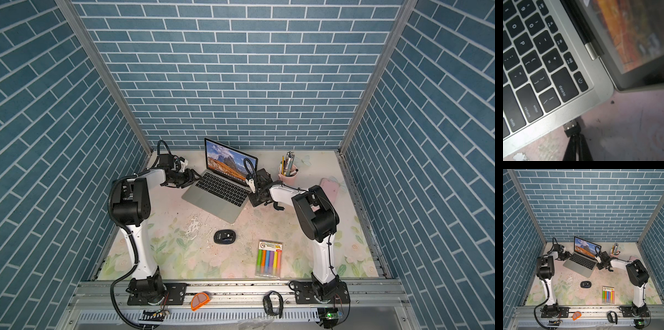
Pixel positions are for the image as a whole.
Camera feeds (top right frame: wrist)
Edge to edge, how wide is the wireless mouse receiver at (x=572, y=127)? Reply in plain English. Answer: To fit around the wireless mouse receiver at (x=572, y=127), the fingers should spread 1.5 cm.
